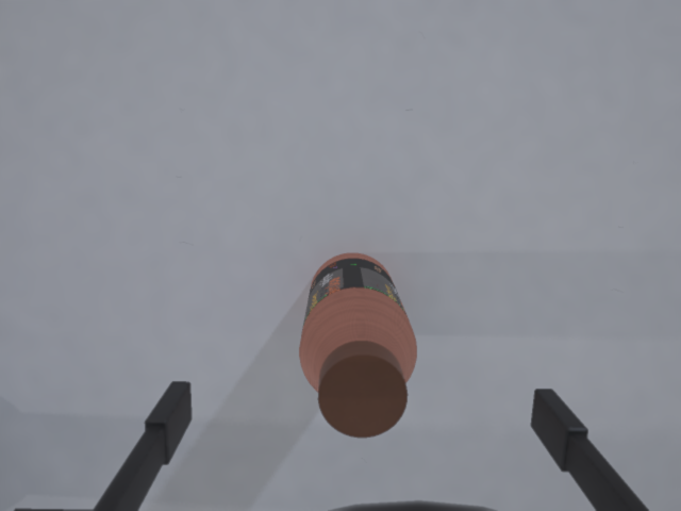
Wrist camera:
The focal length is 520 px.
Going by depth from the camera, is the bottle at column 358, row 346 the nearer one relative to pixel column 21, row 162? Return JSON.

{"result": true}

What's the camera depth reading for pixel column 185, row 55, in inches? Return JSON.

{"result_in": 10.6}

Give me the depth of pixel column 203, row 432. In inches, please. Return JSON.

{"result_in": 12.3}

